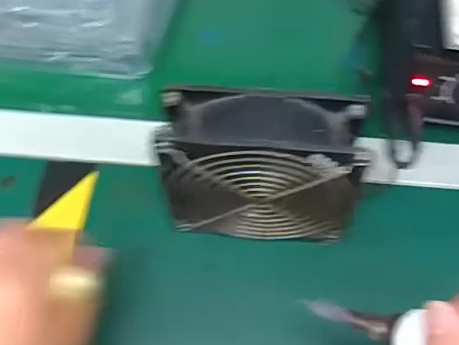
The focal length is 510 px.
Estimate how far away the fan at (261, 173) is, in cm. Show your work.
Endpoints: (156, 163), (369, 163)
Real size ~ 13.4 cm
Size in pixels = 369 - 156 = 213 px
Distance from the camera = focal length * real size / size in pixels = 510 * 13.4 / 213 = 32.1 cm
